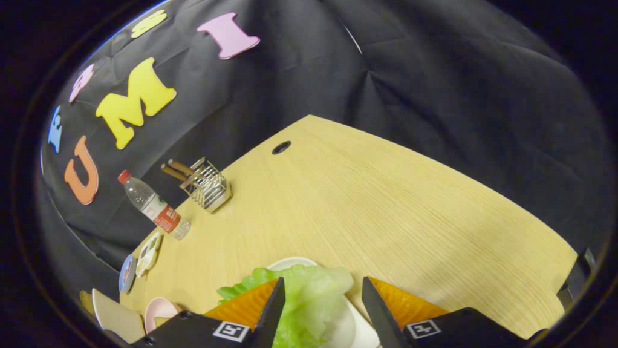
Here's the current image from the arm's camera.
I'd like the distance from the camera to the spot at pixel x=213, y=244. 30.0 cm
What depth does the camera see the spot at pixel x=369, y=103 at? 81.1 cm
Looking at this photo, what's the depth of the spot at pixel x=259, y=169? 47.8 cm
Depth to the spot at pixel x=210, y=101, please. 62.4 cm
